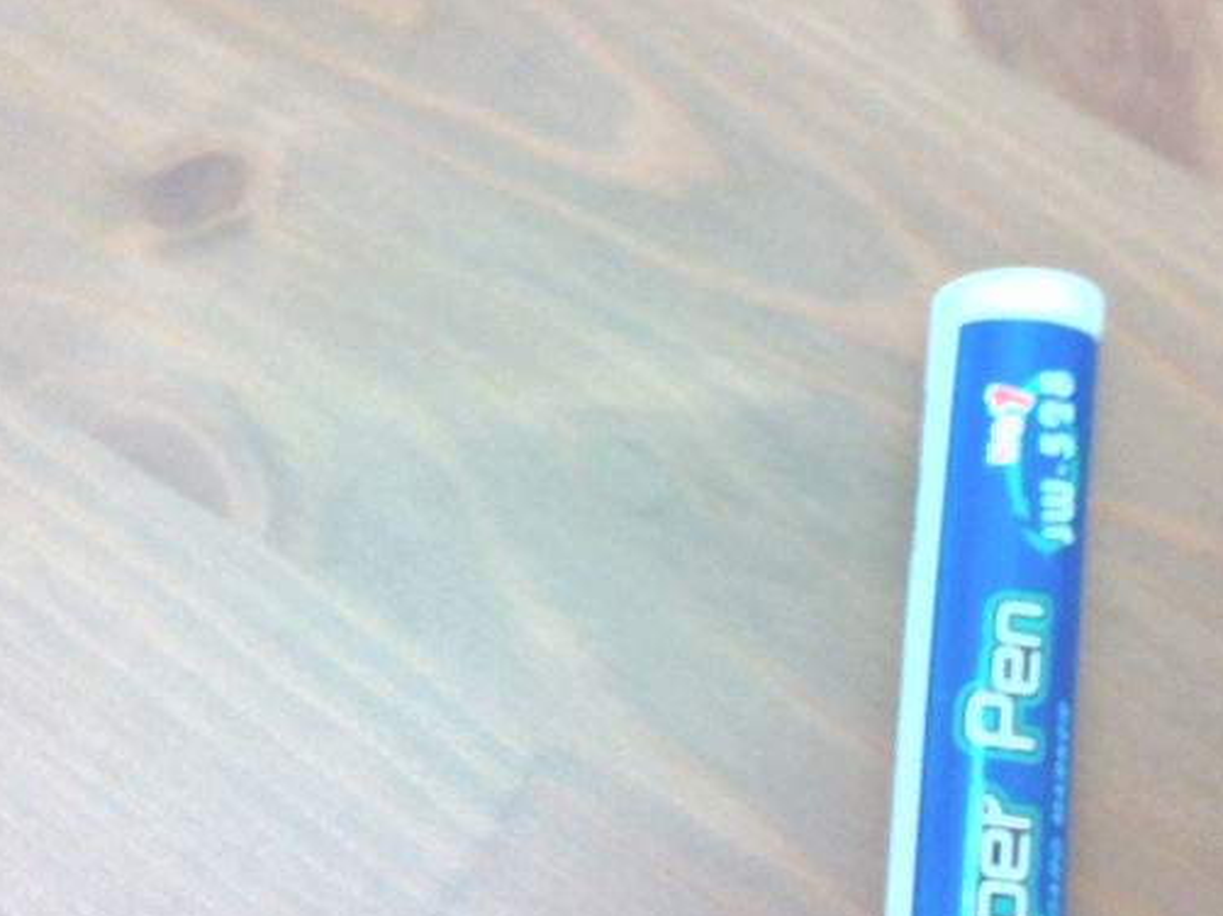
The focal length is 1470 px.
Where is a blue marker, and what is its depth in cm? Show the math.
Position in the image: (987, 710)
Edge pixels: (903, 673), (1073, 684)
Span in pixels = sqrt((1073 - 903)^2 + (684 - 673)^2) = 170 px
Real span ≈ 1.6 cm
Distance from the camera = focal length * real span / span in pixels = 1470 * 1.6 / 170 = 13.8 cm
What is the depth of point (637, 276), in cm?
16.8
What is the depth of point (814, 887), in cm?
15.2
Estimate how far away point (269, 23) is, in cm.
17.6
